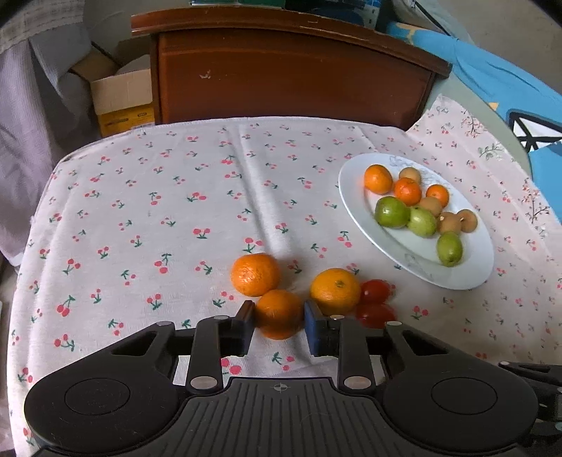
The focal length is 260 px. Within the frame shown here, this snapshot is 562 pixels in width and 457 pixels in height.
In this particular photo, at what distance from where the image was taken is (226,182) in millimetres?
248

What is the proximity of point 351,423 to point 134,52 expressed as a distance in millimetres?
795

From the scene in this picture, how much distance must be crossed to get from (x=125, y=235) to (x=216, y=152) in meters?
0.142

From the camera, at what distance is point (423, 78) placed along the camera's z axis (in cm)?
33.3

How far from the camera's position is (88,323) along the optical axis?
13.7cm

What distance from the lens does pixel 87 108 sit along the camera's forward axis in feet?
1.098

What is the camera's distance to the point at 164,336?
0.270 feet

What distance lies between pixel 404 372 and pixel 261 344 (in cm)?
10.8

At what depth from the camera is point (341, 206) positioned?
0.823 ft

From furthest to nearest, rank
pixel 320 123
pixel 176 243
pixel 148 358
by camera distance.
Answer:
pixel 320 123, pixel 176 243, pixel 148 358

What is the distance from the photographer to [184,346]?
0.294 feet

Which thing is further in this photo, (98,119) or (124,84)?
(98,119)

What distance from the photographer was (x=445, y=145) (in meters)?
0.352

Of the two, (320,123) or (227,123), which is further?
(320,123)

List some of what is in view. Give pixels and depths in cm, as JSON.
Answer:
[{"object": "dimpled orange mandarin", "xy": [279, 314], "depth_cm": 13.6}, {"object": "smooth white oval plate", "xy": [467, 274], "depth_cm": 20.4}, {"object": "cherry-print cloth", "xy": [141, 211], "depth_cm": 20.9}]

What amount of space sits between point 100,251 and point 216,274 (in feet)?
0.330

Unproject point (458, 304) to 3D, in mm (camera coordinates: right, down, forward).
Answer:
(157, 54, 191)

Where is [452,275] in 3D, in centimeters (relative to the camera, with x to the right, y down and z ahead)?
(15.5, 2.9, 20.1)
